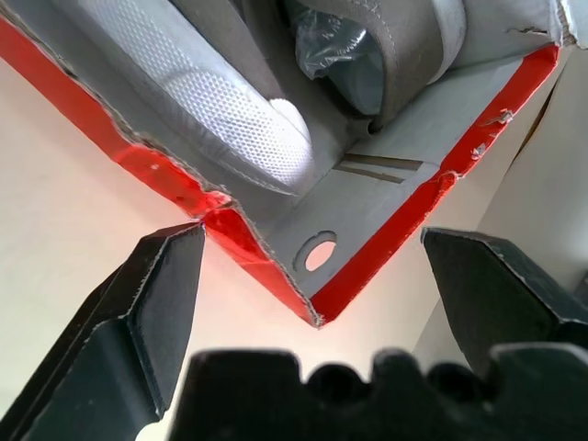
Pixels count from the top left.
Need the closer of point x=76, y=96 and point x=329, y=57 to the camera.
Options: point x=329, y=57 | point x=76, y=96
point x=76, y=96
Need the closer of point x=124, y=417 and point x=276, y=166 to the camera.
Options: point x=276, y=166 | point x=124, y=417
point x=124, y=417
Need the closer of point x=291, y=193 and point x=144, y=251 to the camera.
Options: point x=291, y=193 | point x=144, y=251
point x=144, y=251
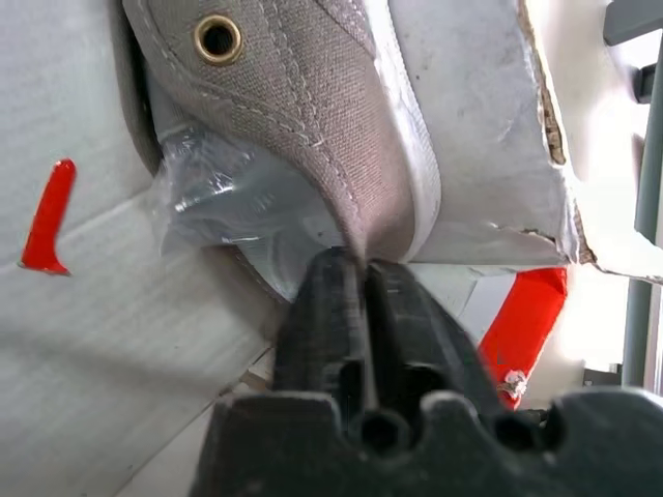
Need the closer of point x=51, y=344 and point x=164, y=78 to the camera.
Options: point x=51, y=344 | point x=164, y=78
point x=164, y=78
